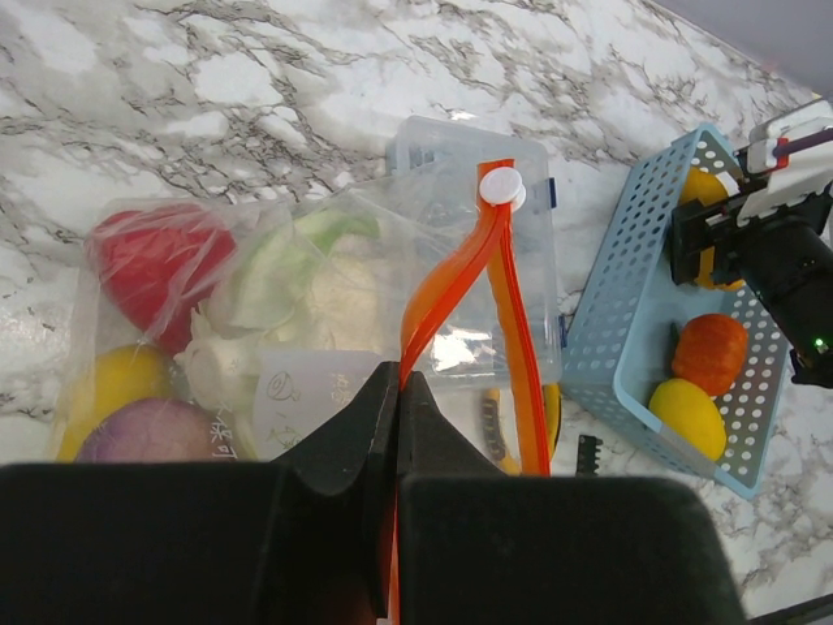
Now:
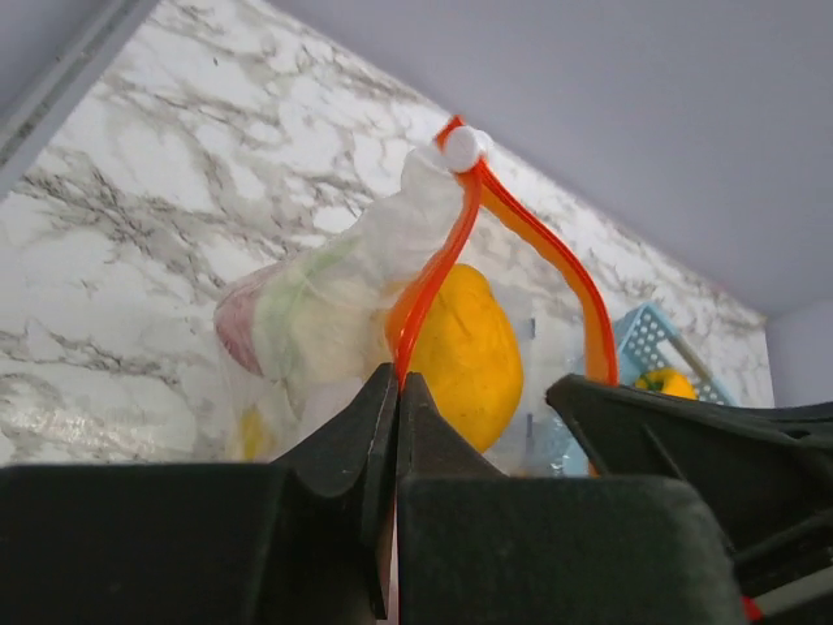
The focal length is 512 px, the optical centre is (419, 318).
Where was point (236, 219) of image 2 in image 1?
[60, 116]
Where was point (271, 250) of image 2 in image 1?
[138, 157]
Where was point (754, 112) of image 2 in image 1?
out of view
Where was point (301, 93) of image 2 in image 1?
out of view
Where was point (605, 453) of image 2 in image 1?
moved
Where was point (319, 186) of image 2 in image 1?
[190, 23]
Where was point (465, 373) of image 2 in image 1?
moved
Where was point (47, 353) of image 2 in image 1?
out of view
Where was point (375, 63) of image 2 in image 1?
out of view
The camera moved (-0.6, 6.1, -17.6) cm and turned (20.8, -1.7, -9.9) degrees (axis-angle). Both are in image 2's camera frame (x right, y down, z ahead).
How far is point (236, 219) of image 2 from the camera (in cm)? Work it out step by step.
Match in image 1: (60, 116)
Lens distortion: small
Without the rotation = (60, 116) rotated by (-20.8, 1.7, 9.9) degrees = (132, 262)
Parallax in x = 132 - 236 = -104 px
Pixels from centre = 132 - 419 = -287 px
Depth = (focal length · move right - pixels from centre · move ahead) / parallax = (512 · (-0.6) - (-287) · (-17.6)) / (-104) = (-307.2 - 5051.2) / (-104) = -5358.4 / (-104) = 51.5 cm
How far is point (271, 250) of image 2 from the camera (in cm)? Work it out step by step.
Match in image 1: (138, 157)
Lens distortion: small
Without the rotation = (138, 157) rotated by (-20.8, 1.7, 9.9) degrees = (187, 307)
Parallax in x = 187 - 271 = -84 px
Pixels from centre = 187 - 419 = -232 px
Depth = (focal length · move right - pixels from centre · move ahead) / parallax = (512 · (-0.6) - (-232) · (-17.6)) / (-84) = (-307.2 - 4083.2) / (-84) = -4390.4 / (-84) = 52.3 cm
